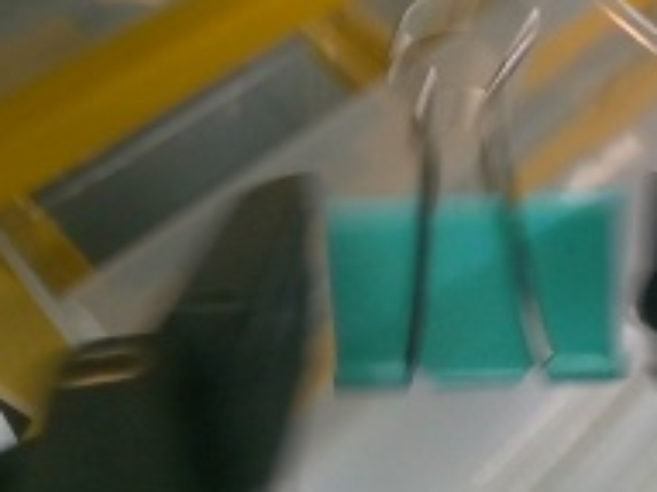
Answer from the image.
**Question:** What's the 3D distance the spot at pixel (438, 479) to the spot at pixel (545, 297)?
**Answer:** Estimated: 22.1 cm.

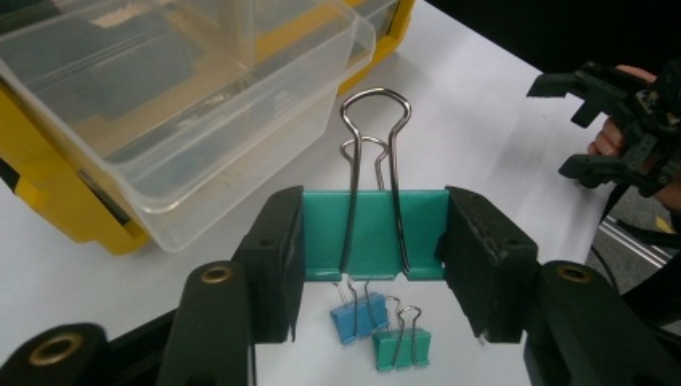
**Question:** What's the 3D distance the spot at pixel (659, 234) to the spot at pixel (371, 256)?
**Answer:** Estimated: 151.1 cm.

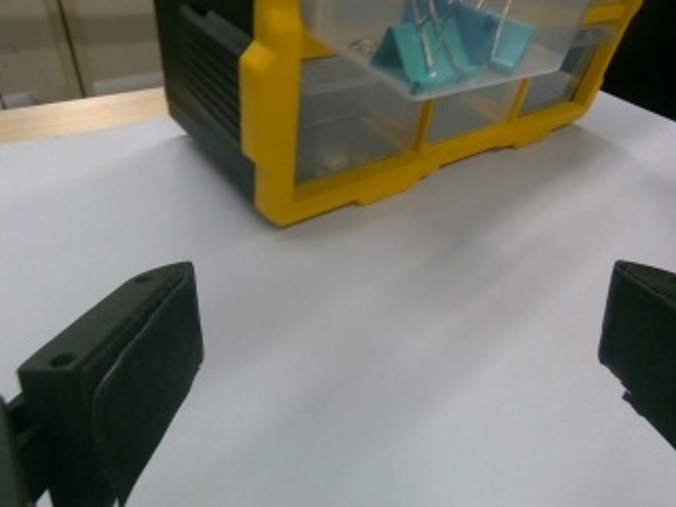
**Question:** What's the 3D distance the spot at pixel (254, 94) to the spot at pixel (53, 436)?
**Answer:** Estimated: 19.1 cm.

